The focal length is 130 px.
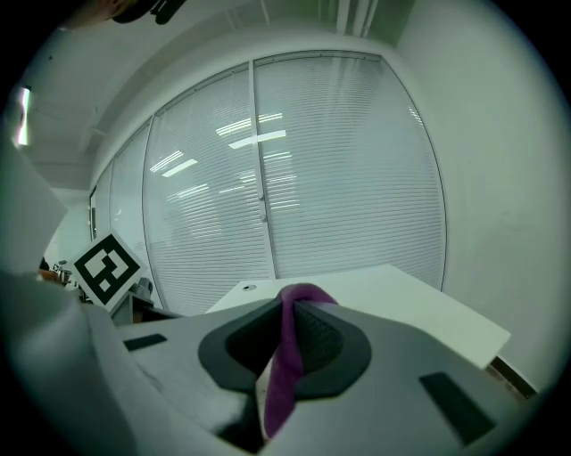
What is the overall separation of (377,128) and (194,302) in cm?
161.8

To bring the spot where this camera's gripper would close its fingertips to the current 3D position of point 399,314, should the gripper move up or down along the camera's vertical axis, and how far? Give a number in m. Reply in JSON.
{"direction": "down", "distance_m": 0.199}

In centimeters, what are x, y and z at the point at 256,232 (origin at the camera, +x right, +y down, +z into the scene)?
(-15.5, 1.4, 69.6)

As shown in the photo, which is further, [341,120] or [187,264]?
[187,264]

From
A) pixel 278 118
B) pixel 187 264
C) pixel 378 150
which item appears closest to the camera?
pixel 378 150

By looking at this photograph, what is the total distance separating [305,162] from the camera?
0.64m

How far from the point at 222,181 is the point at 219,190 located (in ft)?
0.17

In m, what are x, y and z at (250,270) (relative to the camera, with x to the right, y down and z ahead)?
(-0.199, 0.229, 0.718)

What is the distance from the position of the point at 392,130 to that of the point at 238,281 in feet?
4.09

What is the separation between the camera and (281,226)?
0.68 metres

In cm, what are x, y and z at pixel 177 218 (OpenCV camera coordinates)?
(-72.4, -7.2, 76.0)

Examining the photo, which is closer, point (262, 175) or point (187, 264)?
point (262, 175)

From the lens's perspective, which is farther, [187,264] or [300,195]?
[187,264]

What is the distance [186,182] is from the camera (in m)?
0.73

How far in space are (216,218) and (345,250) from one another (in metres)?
0.73

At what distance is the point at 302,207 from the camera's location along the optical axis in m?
0.66

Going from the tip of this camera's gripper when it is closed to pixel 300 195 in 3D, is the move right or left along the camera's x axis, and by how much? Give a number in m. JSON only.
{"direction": "right", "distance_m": 0.078}

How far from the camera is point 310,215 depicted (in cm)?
65.7

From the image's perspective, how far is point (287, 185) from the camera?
2.165ft

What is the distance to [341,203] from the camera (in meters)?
0.63

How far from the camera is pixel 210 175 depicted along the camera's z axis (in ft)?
2.32

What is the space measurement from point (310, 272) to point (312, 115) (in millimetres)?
864

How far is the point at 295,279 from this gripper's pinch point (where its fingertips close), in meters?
0.59

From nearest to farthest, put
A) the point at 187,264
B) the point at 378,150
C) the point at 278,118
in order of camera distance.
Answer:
the point at 378,150 → the point at 278,118 → the point at 187,264

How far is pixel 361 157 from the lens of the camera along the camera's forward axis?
58.8 centimetres

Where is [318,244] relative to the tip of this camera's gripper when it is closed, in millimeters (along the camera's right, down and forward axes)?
(173, 24, 557)

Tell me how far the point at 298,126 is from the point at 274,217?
0.52m
